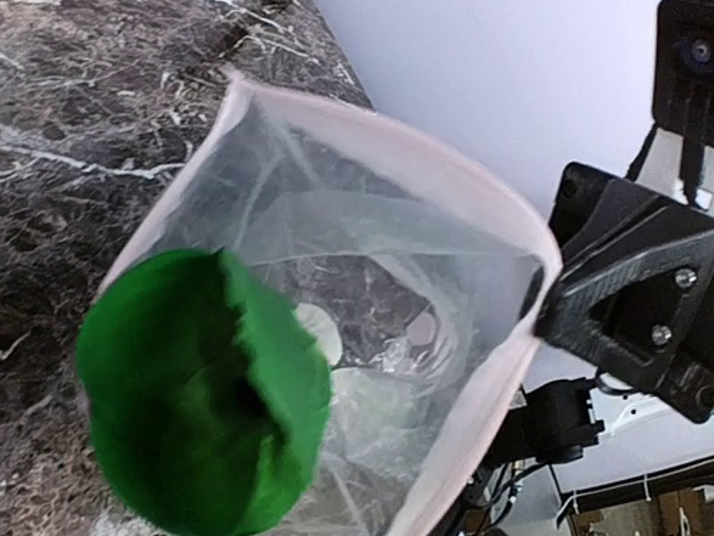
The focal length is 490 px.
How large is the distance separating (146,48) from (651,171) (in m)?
0.387

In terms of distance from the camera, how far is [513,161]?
0.696 m

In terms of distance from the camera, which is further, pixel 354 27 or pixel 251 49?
pixel 354 27

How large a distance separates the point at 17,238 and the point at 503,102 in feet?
2.145

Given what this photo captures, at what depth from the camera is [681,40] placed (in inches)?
5.09

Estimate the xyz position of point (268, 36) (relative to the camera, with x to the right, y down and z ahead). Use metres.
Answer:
(-0.101, -0.279, 0.540)

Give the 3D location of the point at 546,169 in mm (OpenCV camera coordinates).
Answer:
(278, -144, 675)

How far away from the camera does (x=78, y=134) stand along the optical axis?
28.5cm

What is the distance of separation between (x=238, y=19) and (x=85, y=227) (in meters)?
0.356

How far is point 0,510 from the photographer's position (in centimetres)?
16.6

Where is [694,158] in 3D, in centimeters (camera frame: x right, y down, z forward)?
(12.3, -4.1, 14.7)

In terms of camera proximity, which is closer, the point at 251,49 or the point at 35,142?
the point at 35,142

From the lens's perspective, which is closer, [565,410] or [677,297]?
[677,297]

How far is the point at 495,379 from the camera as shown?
0.421 feet

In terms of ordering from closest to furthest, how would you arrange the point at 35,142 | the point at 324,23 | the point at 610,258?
1. the point at 610,258
2. the point at 35,142
3. the point at 324,23

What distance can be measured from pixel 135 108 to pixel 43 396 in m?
0.227

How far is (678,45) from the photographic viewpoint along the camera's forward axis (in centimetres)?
13.1

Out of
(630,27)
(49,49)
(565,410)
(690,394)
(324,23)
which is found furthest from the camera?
(324,23)

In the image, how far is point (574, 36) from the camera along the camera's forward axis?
612 mm

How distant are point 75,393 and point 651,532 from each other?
4.674m

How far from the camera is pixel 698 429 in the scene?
60.2 cm

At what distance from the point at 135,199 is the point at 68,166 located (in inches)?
2.07

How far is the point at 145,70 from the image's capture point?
0.358 m
